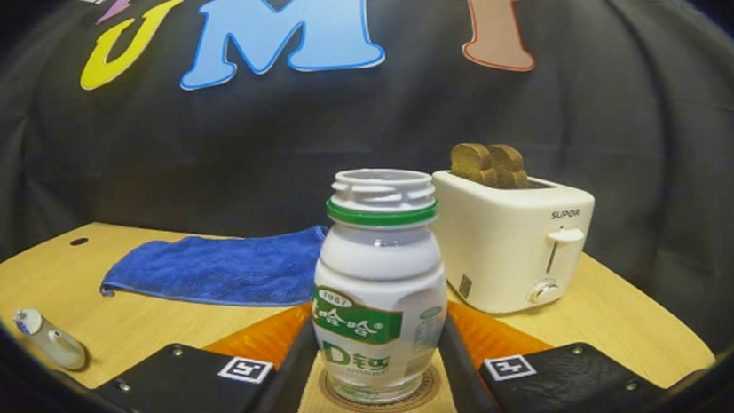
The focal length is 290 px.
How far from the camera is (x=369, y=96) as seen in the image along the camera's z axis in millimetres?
431

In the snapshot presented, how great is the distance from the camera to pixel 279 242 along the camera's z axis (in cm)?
41.7

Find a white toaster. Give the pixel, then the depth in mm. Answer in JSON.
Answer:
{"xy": [514, 238], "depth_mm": 226}

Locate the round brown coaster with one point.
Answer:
(376, 401)

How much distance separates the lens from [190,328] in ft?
0.787

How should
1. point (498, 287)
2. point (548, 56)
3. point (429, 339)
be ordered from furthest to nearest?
point (548, 56) > point (498, 287) > point (429, 339)

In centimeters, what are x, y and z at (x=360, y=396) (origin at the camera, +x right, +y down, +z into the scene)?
(-0.2, 11.4, 12.5)

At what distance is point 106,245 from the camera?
42.3 centimetres

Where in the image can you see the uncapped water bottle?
[379, 291]

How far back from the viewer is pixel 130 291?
0.935ft

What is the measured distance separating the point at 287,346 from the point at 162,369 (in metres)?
0.050

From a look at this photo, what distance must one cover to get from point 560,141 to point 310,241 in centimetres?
48.7

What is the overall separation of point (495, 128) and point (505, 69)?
0.126 metres

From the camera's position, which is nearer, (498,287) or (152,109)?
(498,287)

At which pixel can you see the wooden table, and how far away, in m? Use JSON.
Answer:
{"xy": [146, 324], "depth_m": 0.229}

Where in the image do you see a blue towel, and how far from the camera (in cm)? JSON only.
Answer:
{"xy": [217, 271], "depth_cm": 32.2}

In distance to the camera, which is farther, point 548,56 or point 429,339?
point 548,56

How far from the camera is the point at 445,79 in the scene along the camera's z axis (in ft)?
1.395

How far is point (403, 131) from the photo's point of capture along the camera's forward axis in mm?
449

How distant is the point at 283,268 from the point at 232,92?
1.119 feet

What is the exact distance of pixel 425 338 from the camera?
113mm

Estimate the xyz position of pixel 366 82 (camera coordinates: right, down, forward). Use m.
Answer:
(0.001, -0.223, 0.423)
